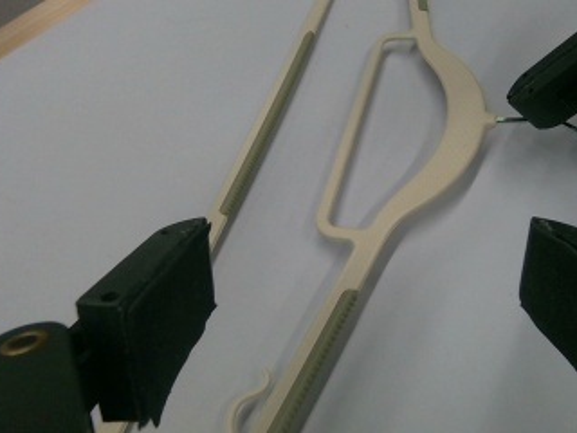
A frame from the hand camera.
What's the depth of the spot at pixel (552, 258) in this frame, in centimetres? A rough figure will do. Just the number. 8
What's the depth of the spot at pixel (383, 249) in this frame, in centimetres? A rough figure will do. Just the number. 18
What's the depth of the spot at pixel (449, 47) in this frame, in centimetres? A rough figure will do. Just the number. 24
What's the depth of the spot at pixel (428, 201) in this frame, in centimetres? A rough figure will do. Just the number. 19
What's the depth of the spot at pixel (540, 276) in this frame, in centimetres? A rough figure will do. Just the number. 8
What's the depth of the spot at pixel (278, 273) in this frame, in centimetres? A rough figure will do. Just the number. 18
